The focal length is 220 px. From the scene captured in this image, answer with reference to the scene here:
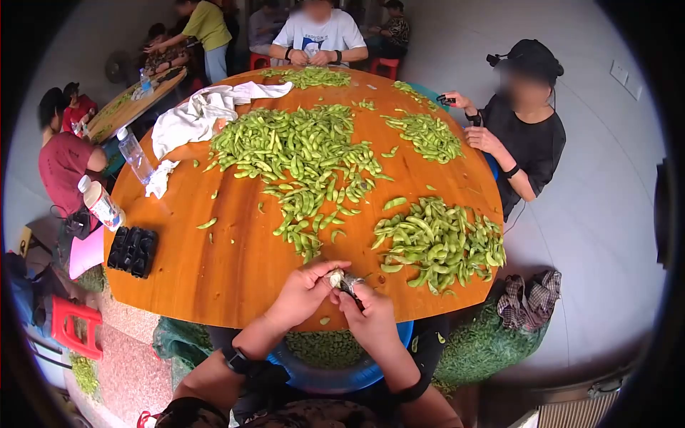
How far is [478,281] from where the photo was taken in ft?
1.258

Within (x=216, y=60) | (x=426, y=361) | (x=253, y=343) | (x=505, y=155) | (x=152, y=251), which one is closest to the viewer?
(x=253, y=343)

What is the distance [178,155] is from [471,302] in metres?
0.832

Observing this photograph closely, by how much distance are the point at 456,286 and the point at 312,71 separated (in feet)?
3.056

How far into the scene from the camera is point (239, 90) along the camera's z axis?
0.644m

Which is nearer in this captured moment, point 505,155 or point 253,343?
point 253,343

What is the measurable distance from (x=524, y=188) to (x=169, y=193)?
1138 millimetres

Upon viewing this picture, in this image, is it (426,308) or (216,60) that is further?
(216,60)

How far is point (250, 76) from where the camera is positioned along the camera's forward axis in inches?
31.67

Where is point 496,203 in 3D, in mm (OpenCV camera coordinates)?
(466, -31, 523)

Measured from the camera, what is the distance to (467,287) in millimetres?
374

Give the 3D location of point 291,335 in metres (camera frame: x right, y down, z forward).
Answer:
(-0.135, 0.351, 0.553)

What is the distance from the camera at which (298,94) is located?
727mm

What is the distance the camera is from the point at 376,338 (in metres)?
0.255

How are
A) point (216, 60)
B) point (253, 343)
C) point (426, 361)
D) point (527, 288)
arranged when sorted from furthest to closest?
point (216, 60) → point (527, 288) → point (426, 361) → point (253, 343)

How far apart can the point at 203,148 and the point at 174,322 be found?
2.515ft

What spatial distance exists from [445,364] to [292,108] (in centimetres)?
124.0

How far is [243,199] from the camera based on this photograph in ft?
1.449

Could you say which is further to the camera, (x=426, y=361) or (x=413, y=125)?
(x=413, y=125)

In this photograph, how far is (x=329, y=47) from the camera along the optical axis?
959 mm

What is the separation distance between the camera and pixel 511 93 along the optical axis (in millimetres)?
586

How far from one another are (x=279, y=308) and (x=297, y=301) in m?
0.028

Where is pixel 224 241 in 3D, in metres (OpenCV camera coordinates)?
(-0.221, 0.054, 0.384)
